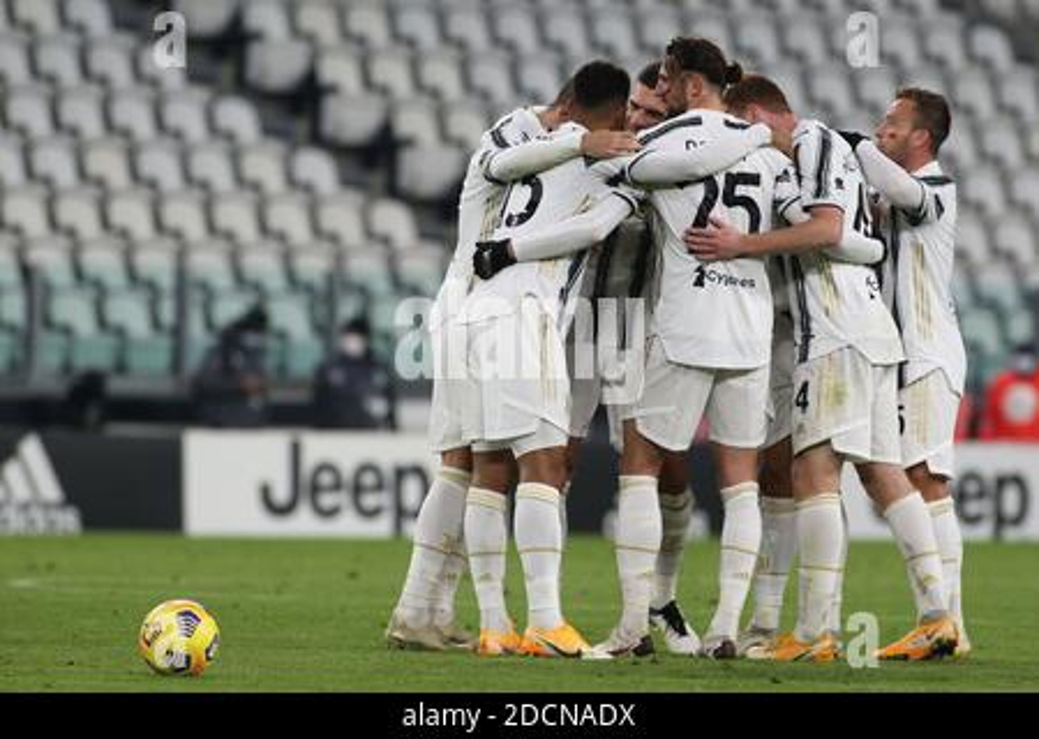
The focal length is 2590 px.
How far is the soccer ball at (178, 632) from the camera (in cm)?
882.0
